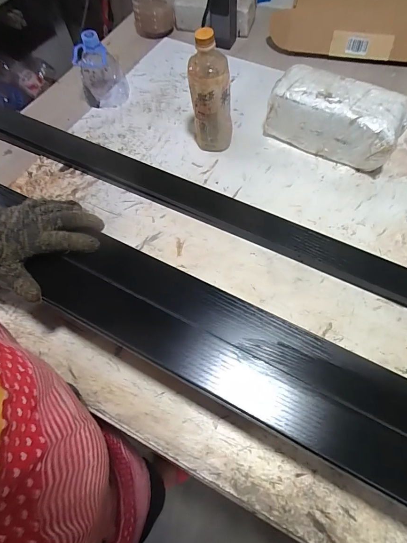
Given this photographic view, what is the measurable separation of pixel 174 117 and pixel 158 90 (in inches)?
4.40

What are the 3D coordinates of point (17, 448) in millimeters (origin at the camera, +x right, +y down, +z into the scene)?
(-116, 111, 198)

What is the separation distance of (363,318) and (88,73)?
0.775 metres

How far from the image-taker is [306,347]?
334 millimetres

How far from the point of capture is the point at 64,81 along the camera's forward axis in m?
0.840

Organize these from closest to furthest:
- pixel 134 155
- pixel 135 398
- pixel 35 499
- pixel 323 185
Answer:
pixel 35 499 < pixel 135 398 < pixel 323 185 < pixel 134 155

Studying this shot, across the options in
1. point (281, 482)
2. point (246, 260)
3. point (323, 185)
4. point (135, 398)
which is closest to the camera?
point (281, 482)

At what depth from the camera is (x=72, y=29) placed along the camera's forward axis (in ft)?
5.773

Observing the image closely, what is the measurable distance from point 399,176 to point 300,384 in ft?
1.586

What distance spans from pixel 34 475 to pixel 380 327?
0.455 metres

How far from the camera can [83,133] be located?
0.723 m

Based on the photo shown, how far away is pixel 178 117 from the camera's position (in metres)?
0.721

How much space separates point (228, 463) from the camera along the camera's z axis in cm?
38.1

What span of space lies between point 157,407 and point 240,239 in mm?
301

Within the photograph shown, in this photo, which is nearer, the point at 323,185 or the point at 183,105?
the point at 323,185

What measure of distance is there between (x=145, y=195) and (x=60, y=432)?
0.446 meters

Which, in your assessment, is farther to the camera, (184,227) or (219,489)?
(184,227)

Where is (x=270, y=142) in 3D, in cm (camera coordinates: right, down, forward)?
(14.4, -27.3, 65.6)

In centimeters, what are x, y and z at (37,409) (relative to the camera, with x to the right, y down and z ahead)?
(-12.1, 10.2, 23.2)

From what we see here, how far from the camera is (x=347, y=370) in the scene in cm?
31.9

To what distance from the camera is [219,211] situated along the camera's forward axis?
0.537 meters

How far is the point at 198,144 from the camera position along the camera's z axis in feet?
2.139

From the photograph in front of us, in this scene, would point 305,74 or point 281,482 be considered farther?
point 305,74
